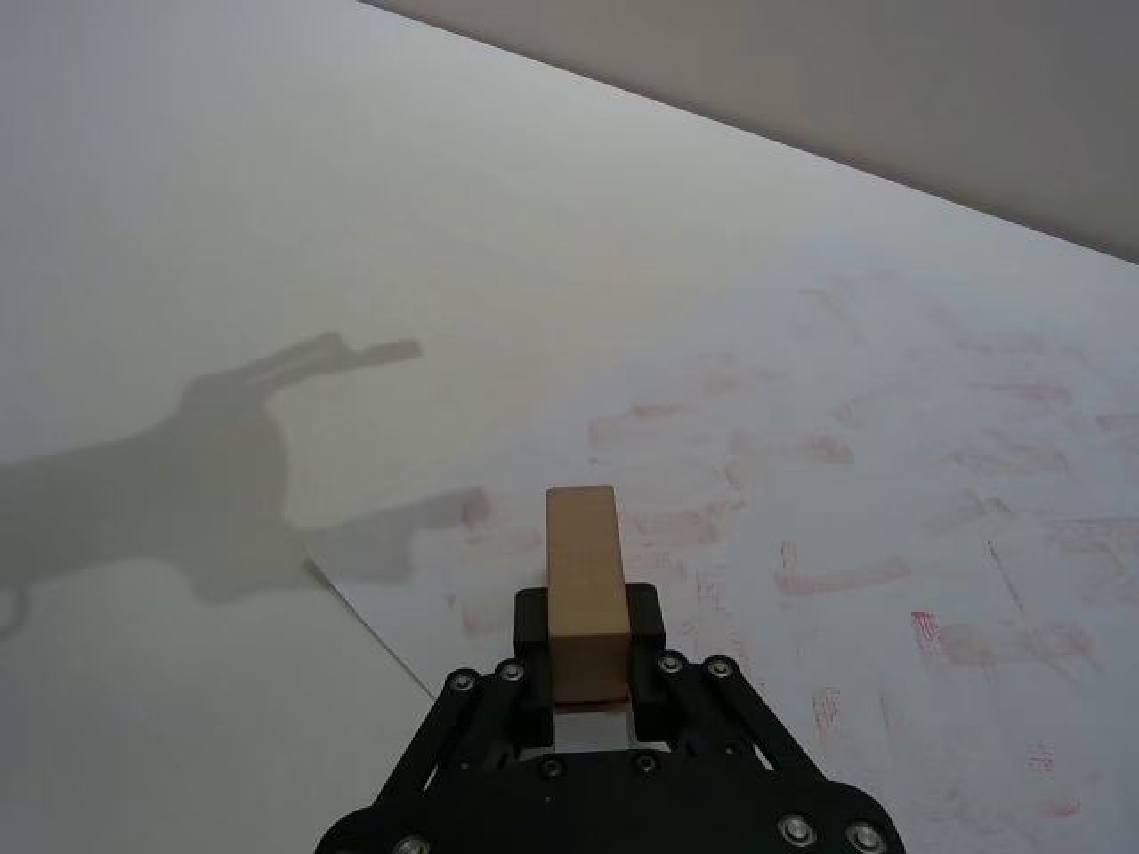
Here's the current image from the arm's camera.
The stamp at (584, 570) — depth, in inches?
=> 6.6 inches
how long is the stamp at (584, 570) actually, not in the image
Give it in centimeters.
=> 5.3 centimeters
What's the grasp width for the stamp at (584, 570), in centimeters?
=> 1.9 centimeters
